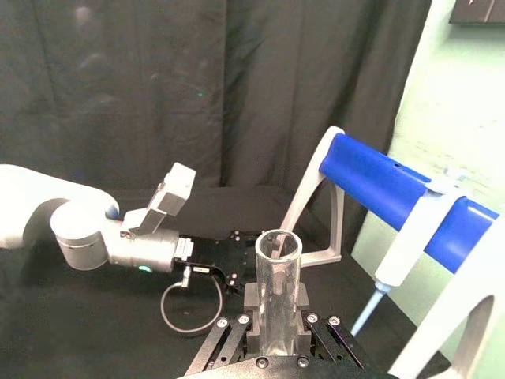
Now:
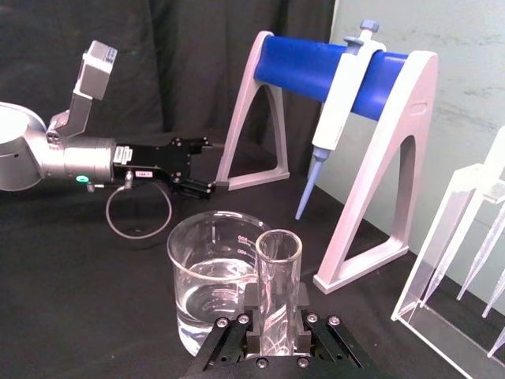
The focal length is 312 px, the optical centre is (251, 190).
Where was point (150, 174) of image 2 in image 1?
[206, 270]
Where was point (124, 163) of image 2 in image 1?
[184, 259]
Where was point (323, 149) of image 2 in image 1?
[387, 285]
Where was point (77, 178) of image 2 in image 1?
[140, 267]
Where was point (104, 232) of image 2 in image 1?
[154, 311]
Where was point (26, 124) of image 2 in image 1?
[104, 211]
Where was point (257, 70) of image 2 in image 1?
[323, 165]
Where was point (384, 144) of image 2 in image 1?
[459, 307]
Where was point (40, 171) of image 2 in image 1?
[108, 257]
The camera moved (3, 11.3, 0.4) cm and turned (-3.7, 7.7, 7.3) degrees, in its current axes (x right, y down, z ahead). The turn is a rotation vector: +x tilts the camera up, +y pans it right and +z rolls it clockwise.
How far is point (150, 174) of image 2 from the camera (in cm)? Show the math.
In image 1: (206, 270)
Lens distortion: small
Corrected for the turn = (206, 270) rotated by (3.7, -7.7, -7.3) degrees = (173, 258)
Shift in y = 258 - 174 = 84 px
Pixels from centre = 258 - 190 = 68 px
Depth = (focal length · move down - pixels from centre · move ahead) / shift = (312 · 11.3 - 68 · 0.4) / 84 = (3525.6 - 27.2) / 84 = 3498.4 / 84 = 41.6 cm
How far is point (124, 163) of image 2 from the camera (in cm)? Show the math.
In image 1: (184, 259)
Lens distortion: small
Corrected for the turn = (184, 259) rotated by (3.7, -7.7, -7.3) degrees = (148, 251)
Shift in y = 251 - 163 = 88 px
Pixels from centre = 251 - 190 = 61 px
Depth = (focal length · move down - pixels from centre · move ahead) / shift = (312 · 11.3 - 61 · 0.4) / 88 = (3525.6 - 24.4) / 88 = 3501.2 / 88 = 39.8 cm
